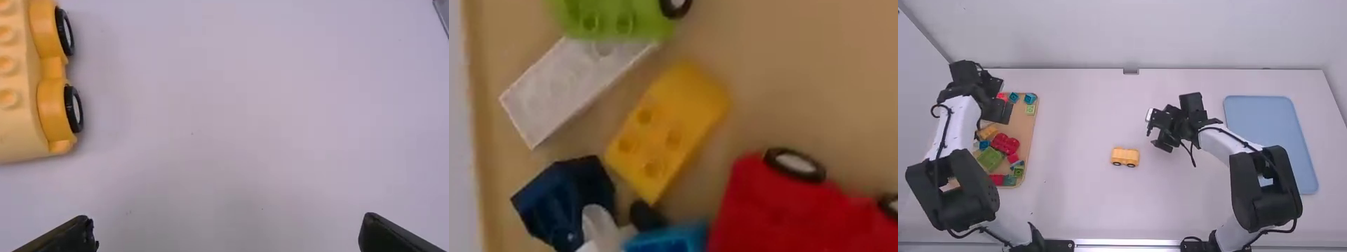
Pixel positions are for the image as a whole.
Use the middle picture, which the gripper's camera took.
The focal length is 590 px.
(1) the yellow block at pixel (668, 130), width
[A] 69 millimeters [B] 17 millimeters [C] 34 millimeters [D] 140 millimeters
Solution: [C] 34 millimeters
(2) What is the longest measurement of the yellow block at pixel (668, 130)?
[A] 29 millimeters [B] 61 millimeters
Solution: [B] 61 millimeters
